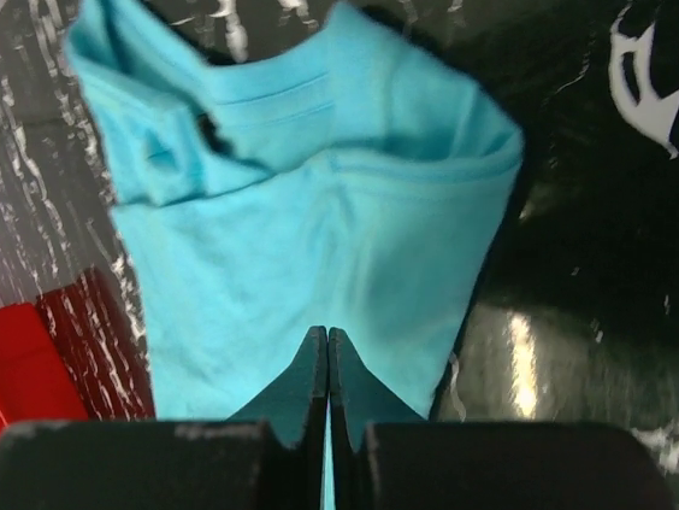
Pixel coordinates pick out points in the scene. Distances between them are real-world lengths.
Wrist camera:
[request] dist the spot at pixel x=578, y=298 to the spot at pixel x=604, y=245?
[reply] ~1.7 centimeters
[request] Find the depth of the spot at pixel x=258, y=166.
[reply] Roughly 18.9 centimeters.
[request] Need to know if the spot at pixel x=249, y=180 is further from the camera than the spot at pixel x=604, y=245.
[reply] yes
[request] Judging by depth only, is the spot at pixel x=426, y=409 nearer to the viewer than the spot at pixel x=578, y=298?
[reply] no
[request] Estimate the camera's range to the spot at pixel x=302, y=357.
[reply] Around 11.2 centimeters.
